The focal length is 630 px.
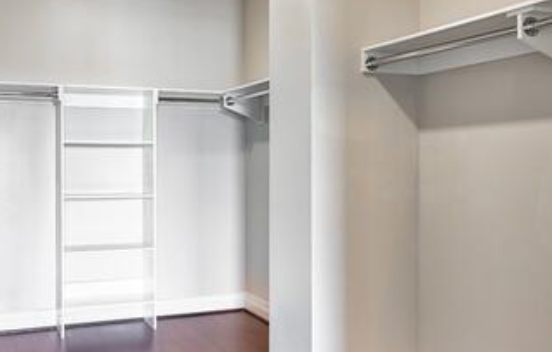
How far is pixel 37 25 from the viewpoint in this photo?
4.13m

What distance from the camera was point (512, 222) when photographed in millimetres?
2501

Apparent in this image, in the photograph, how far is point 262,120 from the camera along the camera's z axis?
172 inches

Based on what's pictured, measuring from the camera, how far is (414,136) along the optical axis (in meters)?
3.00

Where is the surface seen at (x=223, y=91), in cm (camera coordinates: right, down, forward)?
(-38, -61, 450)

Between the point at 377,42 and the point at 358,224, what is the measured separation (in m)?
0.83

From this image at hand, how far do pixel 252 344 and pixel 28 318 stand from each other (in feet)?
4.96

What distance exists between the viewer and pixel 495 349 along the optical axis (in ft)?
8.51

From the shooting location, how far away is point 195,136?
4.60 m

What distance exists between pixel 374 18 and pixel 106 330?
104 inches

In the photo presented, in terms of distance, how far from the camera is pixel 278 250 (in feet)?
10.1

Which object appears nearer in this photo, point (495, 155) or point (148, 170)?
point (495, 155)

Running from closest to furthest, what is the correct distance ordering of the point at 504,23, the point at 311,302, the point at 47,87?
the point at 504,23 → the point at 311,302 → the point at 47,87

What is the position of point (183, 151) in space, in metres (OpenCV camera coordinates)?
(-0.68, -0.18, 4.56)

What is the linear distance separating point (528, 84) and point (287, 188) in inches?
44.3

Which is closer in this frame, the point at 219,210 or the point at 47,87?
the point at 47,87

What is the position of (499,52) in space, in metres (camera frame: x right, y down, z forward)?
(0.85, -0.47, 2.50)

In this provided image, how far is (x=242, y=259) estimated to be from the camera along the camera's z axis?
474 centimetres

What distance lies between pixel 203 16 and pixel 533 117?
112 inches

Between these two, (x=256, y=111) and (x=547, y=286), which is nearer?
(x=547, y=286)

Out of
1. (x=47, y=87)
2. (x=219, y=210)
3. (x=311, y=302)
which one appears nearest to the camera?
(x=311, y=302)

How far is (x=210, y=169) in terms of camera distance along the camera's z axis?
4.65 m

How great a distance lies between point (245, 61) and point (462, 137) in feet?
7.74
